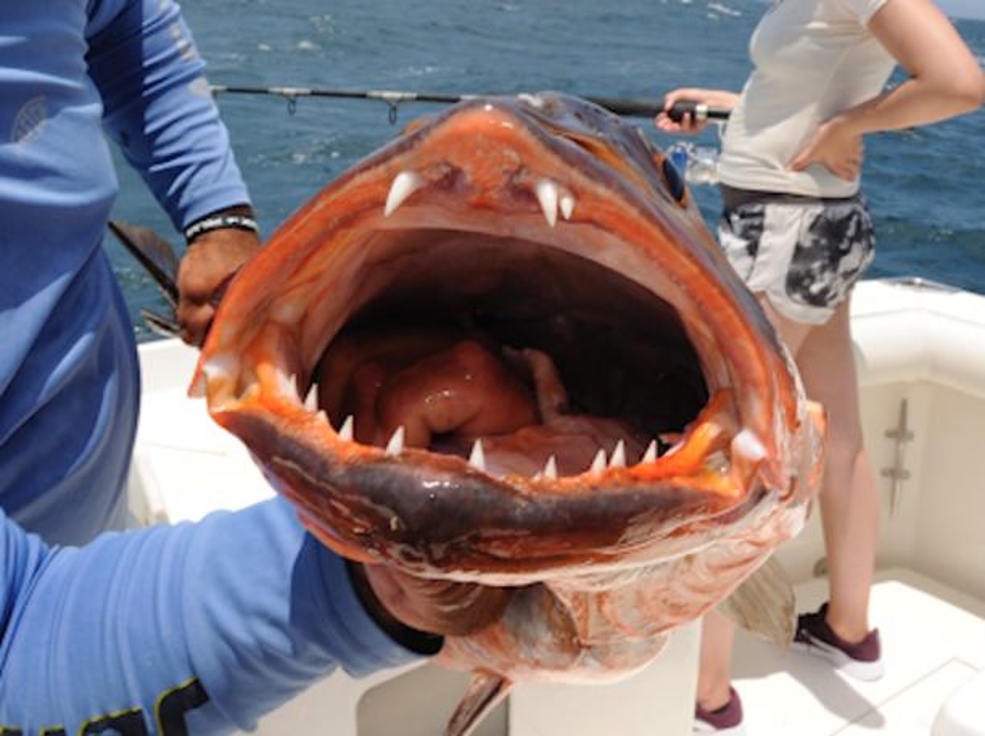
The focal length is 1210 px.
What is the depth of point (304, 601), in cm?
73.6
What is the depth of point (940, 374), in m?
1.598
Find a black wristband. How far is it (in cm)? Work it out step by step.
Pixel: (219, 224)
Edges: (185, 229), (255, 221)
Apparent size = sqrt((255 - 185)^2 + (229 - 221)^2) = 70 px
Real size: about 6.3 cm
Depth = focal length * real size / apparent size = 1210 * 6.3 / 70 = 108.9 cm
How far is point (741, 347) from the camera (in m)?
0.625
